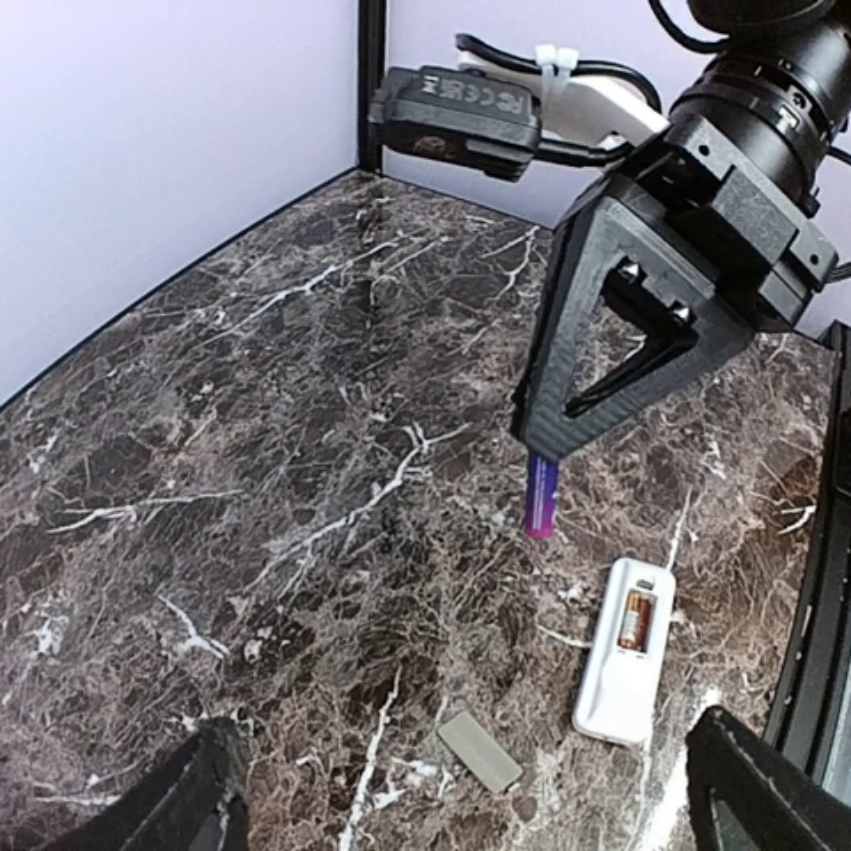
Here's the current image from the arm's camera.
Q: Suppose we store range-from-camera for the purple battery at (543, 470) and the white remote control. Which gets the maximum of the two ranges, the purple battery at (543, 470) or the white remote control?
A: the white remote control
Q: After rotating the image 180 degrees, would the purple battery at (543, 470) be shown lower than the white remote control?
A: yes
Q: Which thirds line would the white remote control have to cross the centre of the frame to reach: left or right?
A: left
